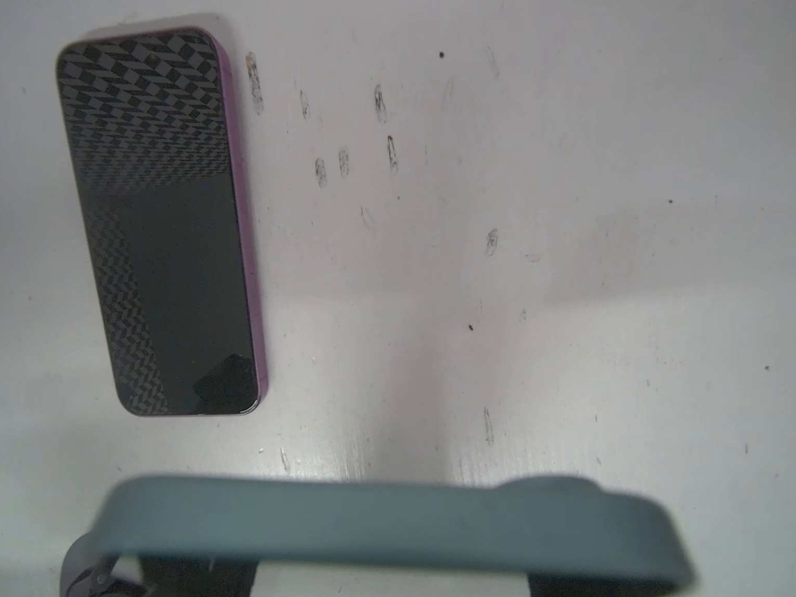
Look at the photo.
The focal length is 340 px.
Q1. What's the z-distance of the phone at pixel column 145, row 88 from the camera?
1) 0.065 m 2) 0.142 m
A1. 2

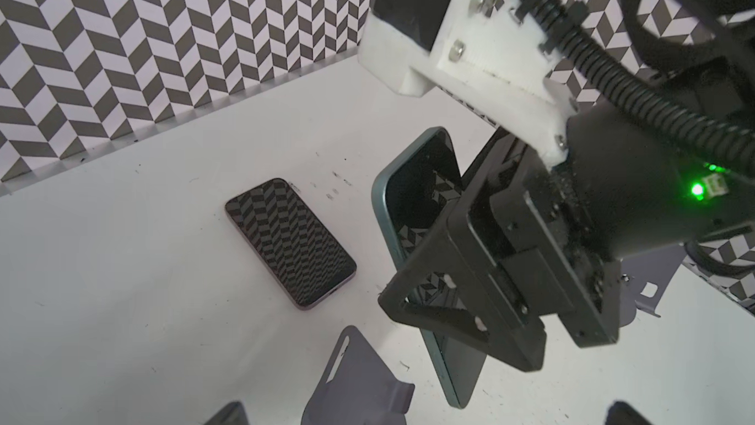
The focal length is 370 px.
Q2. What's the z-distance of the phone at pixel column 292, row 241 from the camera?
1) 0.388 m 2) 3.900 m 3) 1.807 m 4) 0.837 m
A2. 1

